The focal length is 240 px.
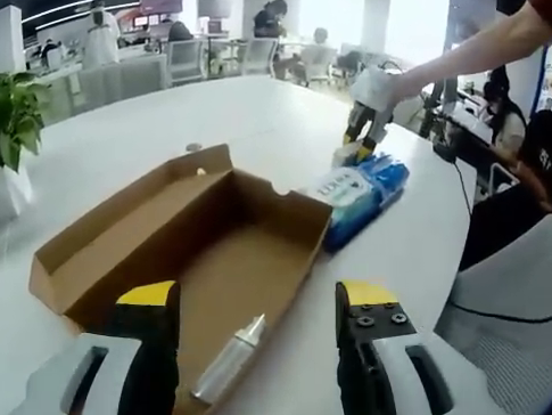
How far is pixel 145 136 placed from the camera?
1.861 ft

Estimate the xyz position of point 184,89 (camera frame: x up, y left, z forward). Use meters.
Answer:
(0.512, 0.393, 0.911)

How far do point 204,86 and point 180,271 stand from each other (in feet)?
3.051

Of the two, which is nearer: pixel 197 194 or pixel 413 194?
pixel 197 194

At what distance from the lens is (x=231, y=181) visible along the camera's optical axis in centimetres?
33.8

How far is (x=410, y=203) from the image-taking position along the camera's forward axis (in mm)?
462

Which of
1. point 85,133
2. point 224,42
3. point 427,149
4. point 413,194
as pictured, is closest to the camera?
point 413,194

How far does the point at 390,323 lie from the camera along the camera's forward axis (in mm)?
77

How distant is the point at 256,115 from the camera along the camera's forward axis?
71.4 centimetres

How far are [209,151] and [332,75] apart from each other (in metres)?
4.583

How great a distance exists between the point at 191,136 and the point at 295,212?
40.2 cm

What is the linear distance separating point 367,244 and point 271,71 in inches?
107.92

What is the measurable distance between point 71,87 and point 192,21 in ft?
10.550

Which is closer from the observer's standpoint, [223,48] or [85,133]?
[85,133]

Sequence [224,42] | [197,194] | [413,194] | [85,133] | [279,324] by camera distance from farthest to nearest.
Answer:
[224,42] > [85,133] > [413,194] > [197,194] > [279,324]

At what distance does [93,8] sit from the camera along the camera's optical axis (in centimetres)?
122.1

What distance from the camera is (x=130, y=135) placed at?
0.566 meters

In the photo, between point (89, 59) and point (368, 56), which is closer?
point (89, 59)

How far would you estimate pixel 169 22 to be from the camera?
2458 millimetres

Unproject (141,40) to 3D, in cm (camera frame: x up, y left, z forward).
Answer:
(324.6, 259.6, 335.0)

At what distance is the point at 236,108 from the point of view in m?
0.752

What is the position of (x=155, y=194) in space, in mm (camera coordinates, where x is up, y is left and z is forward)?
(19, 206, 378)

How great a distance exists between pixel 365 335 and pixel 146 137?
658 millimetres
